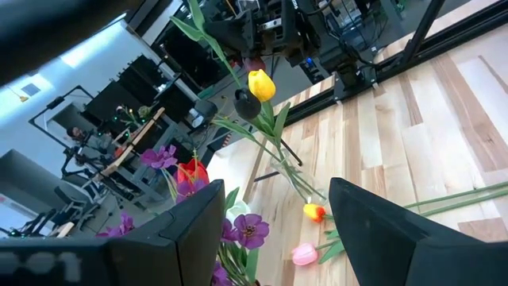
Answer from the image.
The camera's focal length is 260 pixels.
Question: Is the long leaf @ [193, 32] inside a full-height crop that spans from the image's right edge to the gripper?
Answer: no

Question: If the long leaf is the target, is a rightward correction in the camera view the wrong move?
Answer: yes

